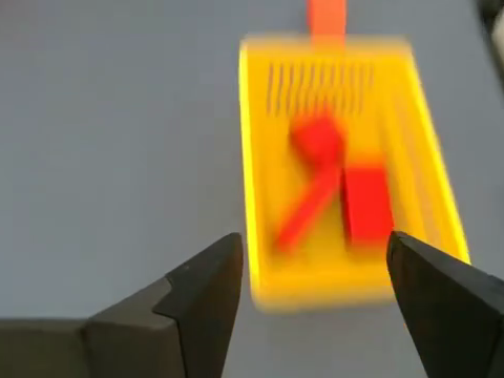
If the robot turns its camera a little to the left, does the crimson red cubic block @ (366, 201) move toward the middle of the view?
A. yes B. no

B

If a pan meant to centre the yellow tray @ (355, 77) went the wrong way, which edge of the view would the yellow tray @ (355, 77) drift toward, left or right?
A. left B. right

B

